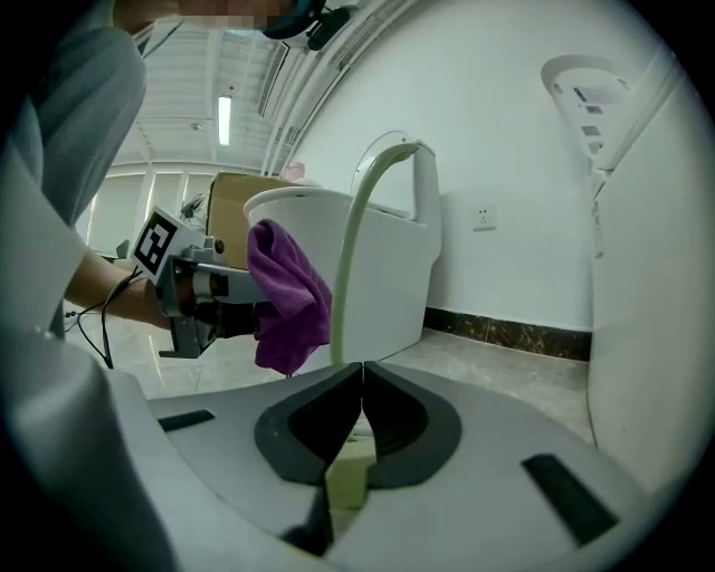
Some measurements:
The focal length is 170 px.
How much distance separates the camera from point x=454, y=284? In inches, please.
24.5
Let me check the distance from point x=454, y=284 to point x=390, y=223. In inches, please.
15.9
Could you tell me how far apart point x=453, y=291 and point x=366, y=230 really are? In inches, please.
18.4
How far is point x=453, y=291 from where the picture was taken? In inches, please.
24.6
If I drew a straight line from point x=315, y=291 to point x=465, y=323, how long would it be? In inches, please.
24.7
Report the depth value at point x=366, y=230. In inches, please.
14.3
